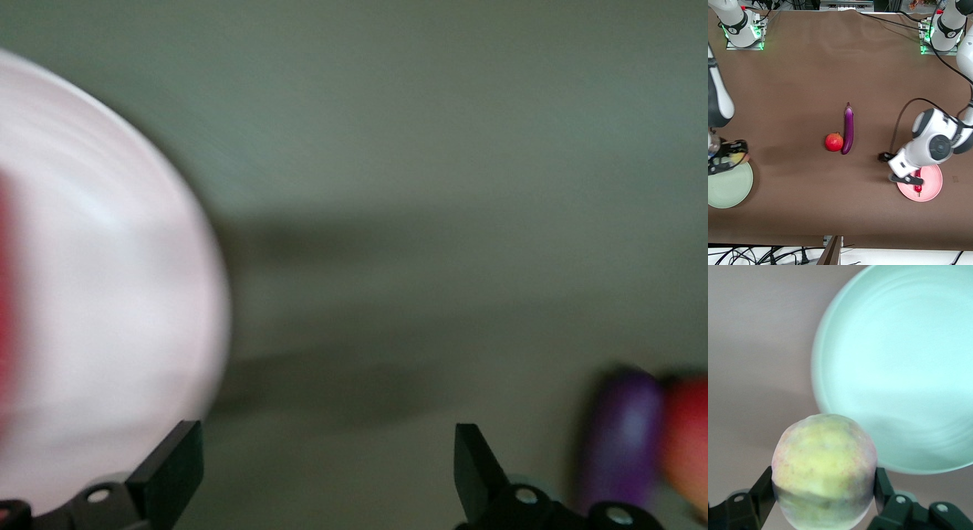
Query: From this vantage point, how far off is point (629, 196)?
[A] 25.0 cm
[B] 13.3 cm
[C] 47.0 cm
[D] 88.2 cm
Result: A
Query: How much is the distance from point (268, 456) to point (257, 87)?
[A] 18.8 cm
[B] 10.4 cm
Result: A
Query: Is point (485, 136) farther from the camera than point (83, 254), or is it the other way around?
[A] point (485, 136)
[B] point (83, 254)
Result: A
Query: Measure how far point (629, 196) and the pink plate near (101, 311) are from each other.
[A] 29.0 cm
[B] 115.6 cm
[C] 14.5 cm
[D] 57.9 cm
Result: A
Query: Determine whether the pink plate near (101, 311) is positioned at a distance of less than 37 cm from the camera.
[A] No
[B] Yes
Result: B
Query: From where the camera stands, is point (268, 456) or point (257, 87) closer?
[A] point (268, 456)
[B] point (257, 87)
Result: B
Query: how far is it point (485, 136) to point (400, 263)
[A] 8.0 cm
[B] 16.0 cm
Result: A
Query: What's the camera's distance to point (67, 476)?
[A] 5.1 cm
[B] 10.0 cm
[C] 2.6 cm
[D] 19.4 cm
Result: D
